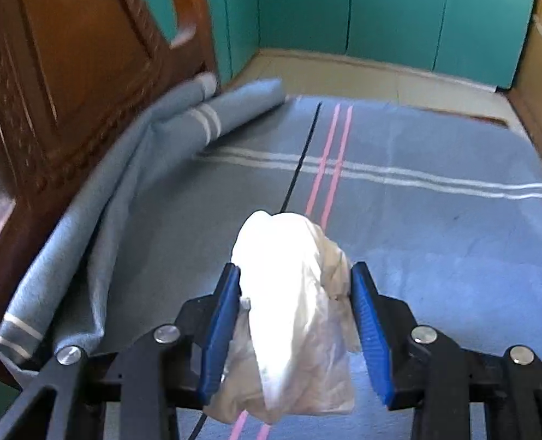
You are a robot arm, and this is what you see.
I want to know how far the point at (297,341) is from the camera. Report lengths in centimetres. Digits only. 9.3
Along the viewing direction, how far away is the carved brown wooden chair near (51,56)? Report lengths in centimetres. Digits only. 16.2
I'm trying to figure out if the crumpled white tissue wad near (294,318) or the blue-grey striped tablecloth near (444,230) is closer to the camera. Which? crumpled white tissue wad
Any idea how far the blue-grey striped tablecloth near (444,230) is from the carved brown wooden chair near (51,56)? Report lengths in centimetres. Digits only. 31.3
